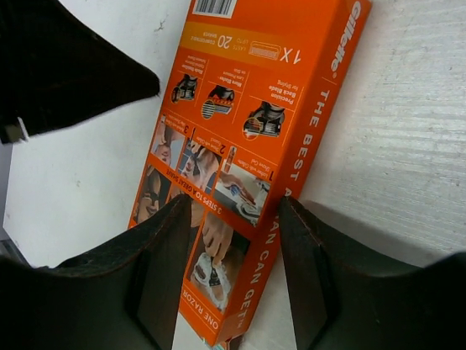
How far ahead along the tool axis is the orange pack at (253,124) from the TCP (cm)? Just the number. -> 2.5
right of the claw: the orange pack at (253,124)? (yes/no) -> yes
